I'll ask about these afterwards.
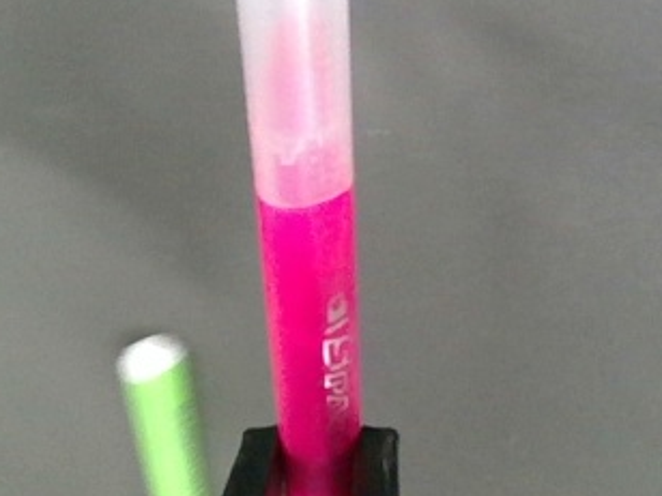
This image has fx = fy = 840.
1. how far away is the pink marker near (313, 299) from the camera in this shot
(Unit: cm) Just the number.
13.0
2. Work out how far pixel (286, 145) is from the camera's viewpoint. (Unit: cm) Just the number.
11.7
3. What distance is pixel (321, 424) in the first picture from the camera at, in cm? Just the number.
14.2
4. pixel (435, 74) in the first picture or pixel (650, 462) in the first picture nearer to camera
pixel (435, 74) in the first picture
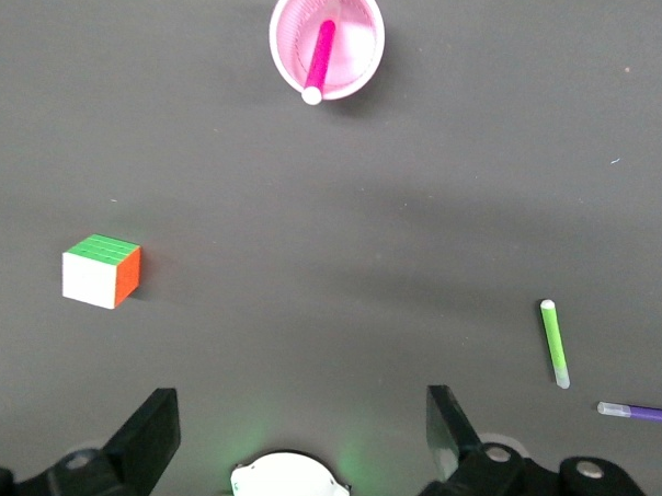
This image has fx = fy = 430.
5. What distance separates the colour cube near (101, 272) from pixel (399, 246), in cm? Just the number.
34.2
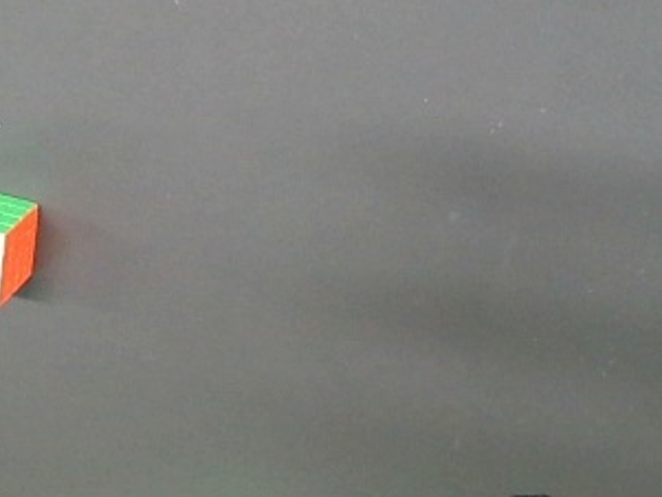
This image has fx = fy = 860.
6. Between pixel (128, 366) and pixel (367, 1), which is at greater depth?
pixel (128, 366)
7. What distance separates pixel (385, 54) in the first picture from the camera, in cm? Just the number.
19.8
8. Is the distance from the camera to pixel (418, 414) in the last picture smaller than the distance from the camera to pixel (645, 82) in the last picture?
nope
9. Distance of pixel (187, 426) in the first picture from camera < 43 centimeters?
yep
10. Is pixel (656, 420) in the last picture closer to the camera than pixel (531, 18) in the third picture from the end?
nope
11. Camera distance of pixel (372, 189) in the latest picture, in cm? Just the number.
58.2
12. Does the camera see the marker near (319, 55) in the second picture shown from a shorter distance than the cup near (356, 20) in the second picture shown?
yep
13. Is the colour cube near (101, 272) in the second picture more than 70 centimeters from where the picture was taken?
nope
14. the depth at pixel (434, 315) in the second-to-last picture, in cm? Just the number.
52.9
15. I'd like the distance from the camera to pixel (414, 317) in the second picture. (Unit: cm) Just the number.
53.2
